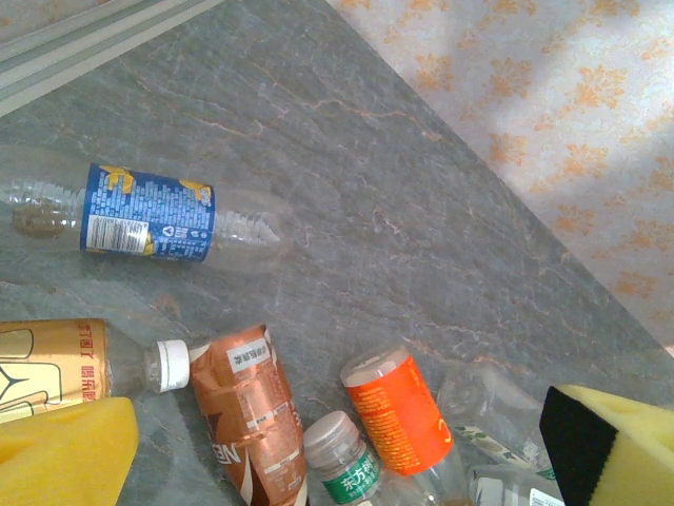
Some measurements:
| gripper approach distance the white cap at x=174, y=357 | 4.9 inches |
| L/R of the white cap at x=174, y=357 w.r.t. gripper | left |
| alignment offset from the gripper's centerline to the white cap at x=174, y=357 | left: 3.8 inches, down: 3.6 inches |
